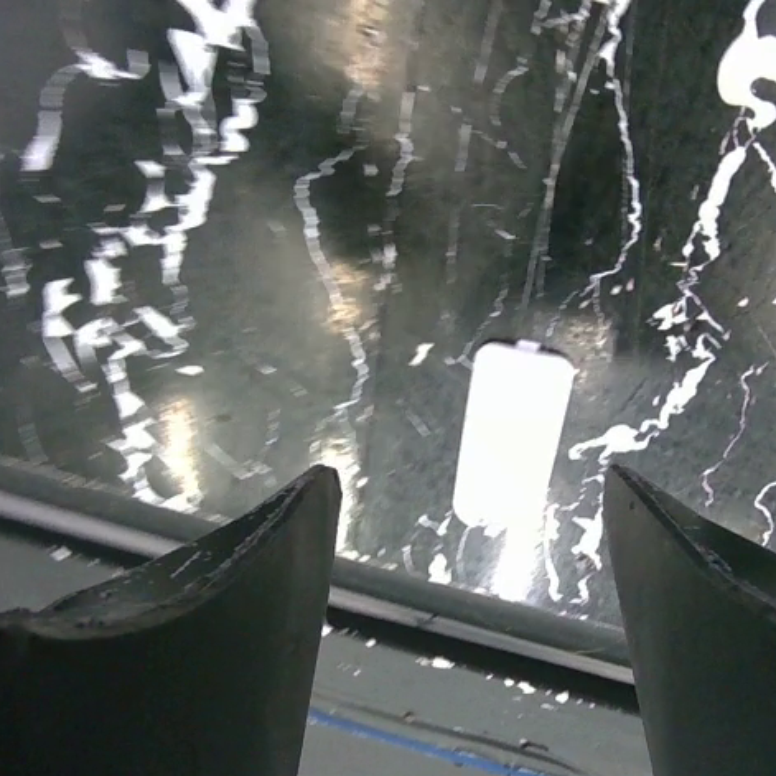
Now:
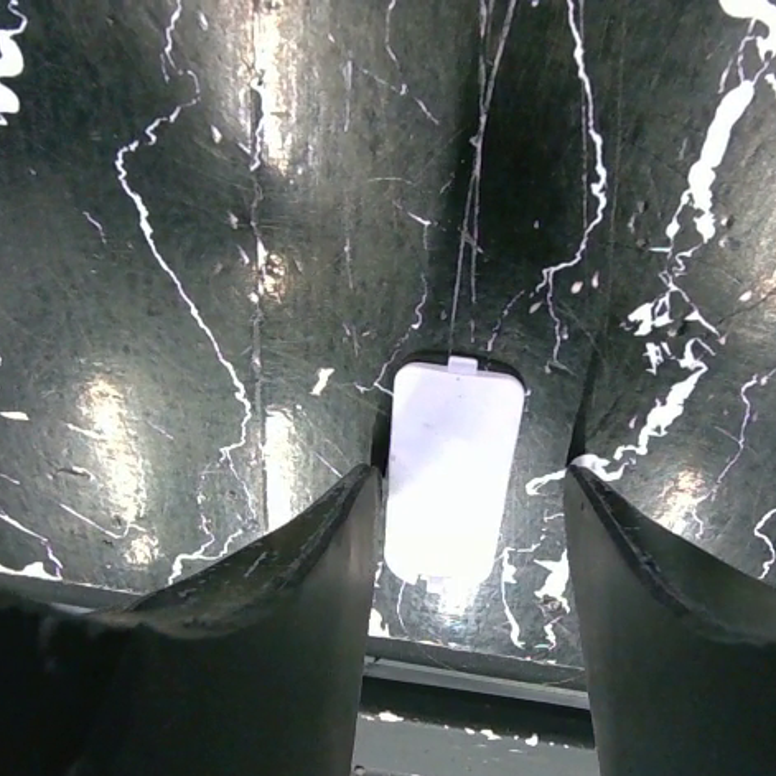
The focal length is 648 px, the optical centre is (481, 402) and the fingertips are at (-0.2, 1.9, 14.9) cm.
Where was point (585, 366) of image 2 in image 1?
[620, 352]
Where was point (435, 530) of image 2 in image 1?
[497, 482]
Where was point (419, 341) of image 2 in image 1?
[497, 326]
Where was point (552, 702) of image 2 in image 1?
[582, 669]
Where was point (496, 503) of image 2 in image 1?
[545, 463]
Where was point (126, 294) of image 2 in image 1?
[290, 279]
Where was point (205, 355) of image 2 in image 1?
[337, 329]
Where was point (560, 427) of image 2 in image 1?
[600, 401]
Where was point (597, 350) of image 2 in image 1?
[629, 339]
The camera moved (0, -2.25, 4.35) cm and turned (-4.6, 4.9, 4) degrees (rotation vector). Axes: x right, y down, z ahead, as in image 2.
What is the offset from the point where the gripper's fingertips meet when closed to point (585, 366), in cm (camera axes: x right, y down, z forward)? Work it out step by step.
In image 1: (620, 352)
Lens distortion: small
Without the rotation = (620, 352) rotated by (4.6, -4.9, -4) degrees = (558, 293)
Shift in y = 293 − 366 = -73 px
Pixels from centre = 293 − 402 = -109 px
Depth = (focal length × move down − pixels from centre × move ahead) ÷ shift = (648 × (-2.25) − (-109) × 4.35) ÷ (-73) = (-1458 − (-474.15)) ÷ (-73) = -983.85 ÷ (-73) = 13.5 cm
Right of the camera = (x − centre x) × depth ÷ focal length = (585 − 481) × 13.5 ÷ 648 = 2.2 cm
Down from the camera = (y − centre y) × depth ÷ focal length = (366 − 402) × 13.5 ÷ 648 = -0.8 cm
Offset = (right, down, depth) − fingertips = (2.2, -0.8, 13.5) − (-0.2, 1.9, 14.9) = (2.4, -2.7, -1.4) cm
Would the fingertips close on that exact spot? no
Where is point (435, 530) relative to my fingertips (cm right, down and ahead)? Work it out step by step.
In image 1: (497, 482)
Lens distortion: small
Without the rotation = (497, 482) rotated by (4.6, -4.9, -4) degrees = (445, 430)
Shift in y = 430 − 530 = -100 px
Pixels from centre = 430 − 402 = 28 px
Depth = (focal length × move down − pixels from centre × move ahead) ÷ shift = (648 × (-2.25) − 28 × 4.35) ÷ (-100) = (-1458 − 121.8) ÷ (-100) = -1579.8 ÷ (-100) = 15.8 cm
Right of the camera = (x − centre x) × depth ÷ focal length = (435 − 481) × 15.8 ÷ 648 = -1.1 cm
Down from the camera = (y − centre y) × depth ÷ focal length = (530 − 402) × 15.8 ÷ 648 = 3.1 cm
Offset = (right, down, depth) − fingertips = (-1.1, 3.1, 15.8) − (-0.2, 1.9, 14.9) = (-0.9, 1.2, 0.9) cm
Would the fingertips close on that exact spot? maybe
